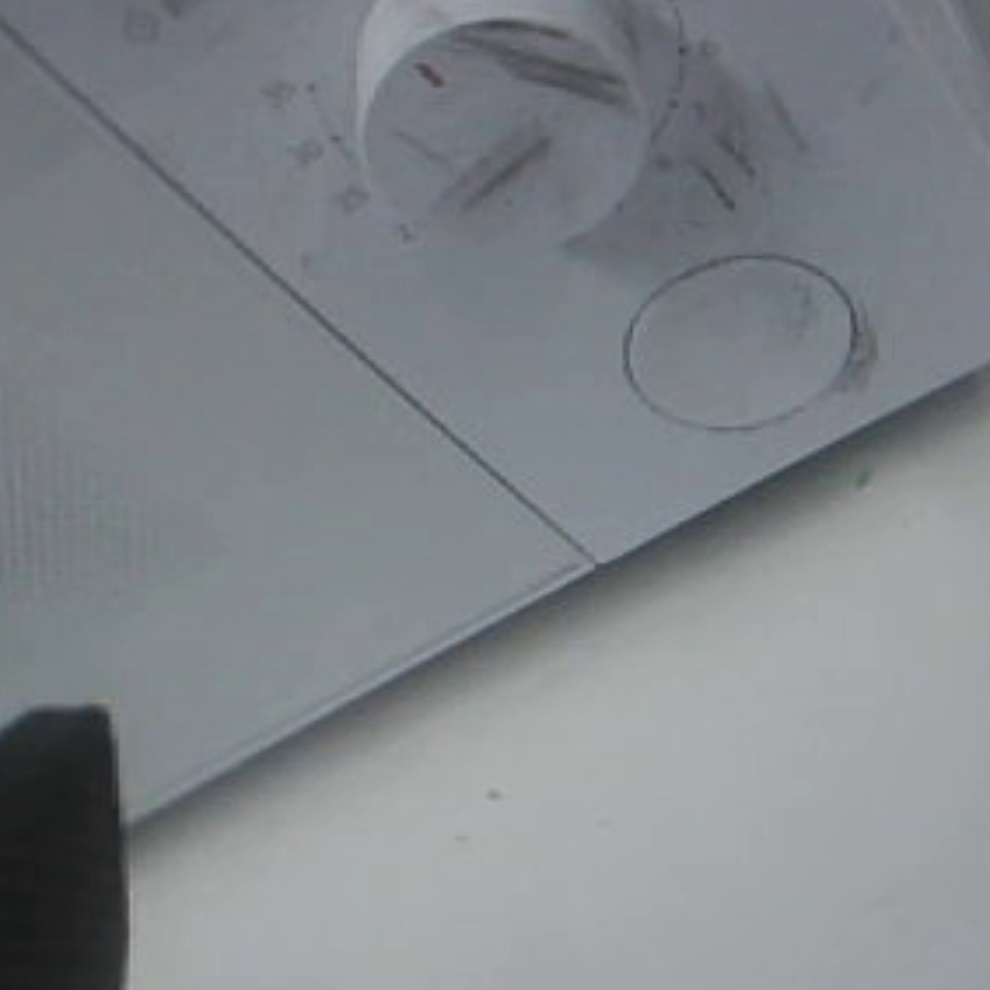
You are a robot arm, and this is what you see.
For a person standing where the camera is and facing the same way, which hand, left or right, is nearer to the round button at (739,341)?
right

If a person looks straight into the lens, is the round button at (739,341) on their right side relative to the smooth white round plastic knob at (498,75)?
no

